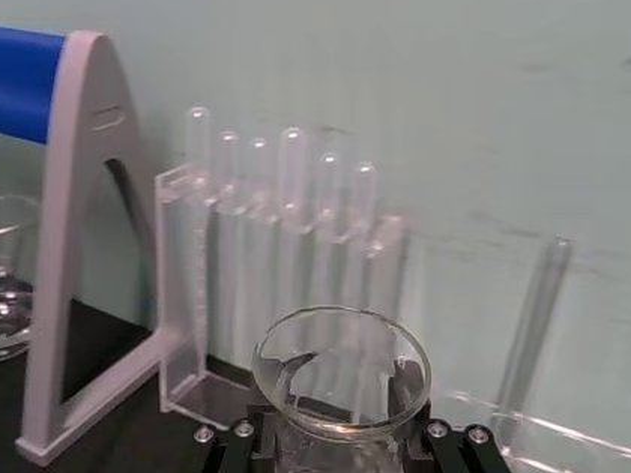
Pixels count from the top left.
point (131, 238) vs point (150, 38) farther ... point (131, 238)
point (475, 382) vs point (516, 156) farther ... point (475, 382)
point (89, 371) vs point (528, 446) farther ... point (89, 371)
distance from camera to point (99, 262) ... 542 millimetres
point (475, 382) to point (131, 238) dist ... 302 millimetres
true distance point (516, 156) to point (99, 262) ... 380 millimetres
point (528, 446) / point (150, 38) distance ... 387 millimetres
